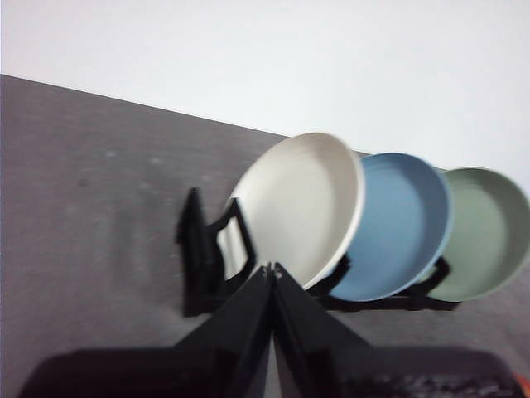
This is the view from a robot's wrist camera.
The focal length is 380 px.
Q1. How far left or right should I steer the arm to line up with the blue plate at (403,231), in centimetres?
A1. About 15.9 centimetres right.

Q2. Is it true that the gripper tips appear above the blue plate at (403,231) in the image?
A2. No.

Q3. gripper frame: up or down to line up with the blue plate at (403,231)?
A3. Move the gripper down.

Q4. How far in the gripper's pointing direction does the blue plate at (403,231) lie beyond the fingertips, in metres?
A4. The blue plate at (403,231): 0.308 metres.

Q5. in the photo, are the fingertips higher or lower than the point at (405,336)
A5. The fingertips are higher in the photo.

